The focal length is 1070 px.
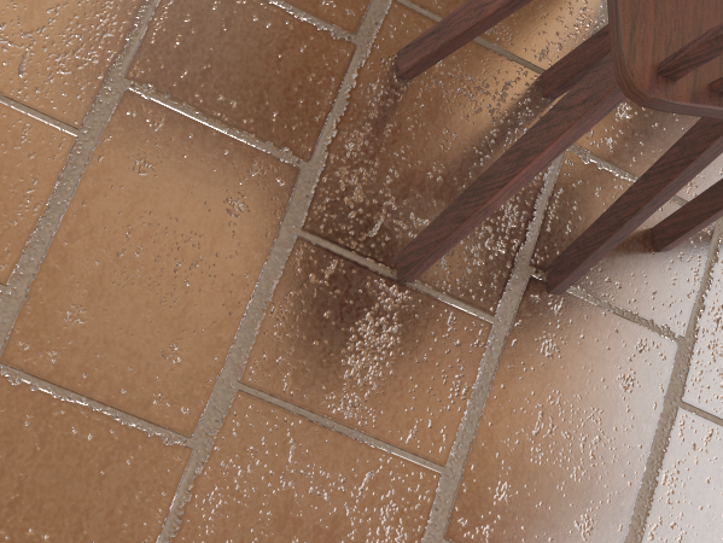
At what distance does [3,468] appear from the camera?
170cm

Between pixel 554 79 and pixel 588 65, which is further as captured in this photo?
pixel 554 79

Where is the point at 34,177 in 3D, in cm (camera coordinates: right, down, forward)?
(-55, -16, 182)

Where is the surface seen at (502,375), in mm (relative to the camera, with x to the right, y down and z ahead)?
(263, 195, 1983)

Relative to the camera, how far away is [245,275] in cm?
189

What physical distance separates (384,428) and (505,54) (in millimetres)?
787

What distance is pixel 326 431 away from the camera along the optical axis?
6.12 feet

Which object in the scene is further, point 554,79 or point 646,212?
point 554,79

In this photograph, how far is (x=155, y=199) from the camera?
1872mm

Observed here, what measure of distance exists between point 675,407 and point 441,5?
35.8 inches

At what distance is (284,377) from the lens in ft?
6.12

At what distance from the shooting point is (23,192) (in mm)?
1810

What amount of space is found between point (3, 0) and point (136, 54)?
0.24m

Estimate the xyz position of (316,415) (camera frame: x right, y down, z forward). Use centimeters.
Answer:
(-8, 25, 187)

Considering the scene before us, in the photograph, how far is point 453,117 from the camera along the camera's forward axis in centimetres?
208

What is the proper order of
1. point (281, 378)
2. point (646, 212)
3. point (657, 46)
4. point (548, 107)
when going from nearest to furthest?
point (657, 46)
point (646, 212)
point (281, 378)
point (548, 107)

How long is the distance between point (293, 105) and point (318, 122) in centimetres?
5

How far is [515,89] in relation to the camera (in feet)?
6.99

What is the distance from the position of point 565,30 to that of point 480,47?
0.19 m

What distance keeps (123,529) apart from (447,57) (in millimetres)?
1070

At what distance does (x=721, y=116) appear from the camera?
122 centimetres

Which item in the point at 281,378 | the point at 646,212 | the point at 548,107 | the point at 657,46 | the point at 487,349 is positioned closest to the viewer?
the point at 657,46

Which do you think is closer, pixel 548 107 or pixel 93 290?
pixel 93 290
